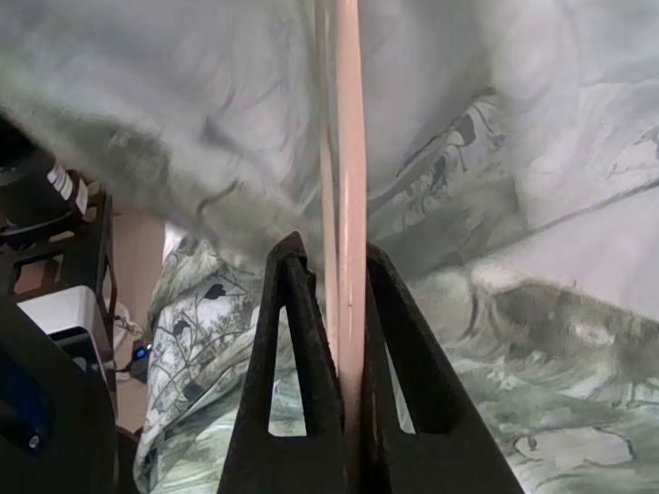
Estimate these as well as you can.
pixel 50,208 camera depth (metres): 0.646
sensor-to-pixel 630,469 distance (metres): 0.238
distance from pixel 169,363 to pixel 630,469 (metres): 0.300
pixel 10,492 observed depth (metres): 0.350
depth reading for pixel 197,416 (metres): 0.369
spatial distance pixel 10,492 to pixel 60,464 (metres): 0.063
pixel 169,363 distance from lens (metres): 0.416
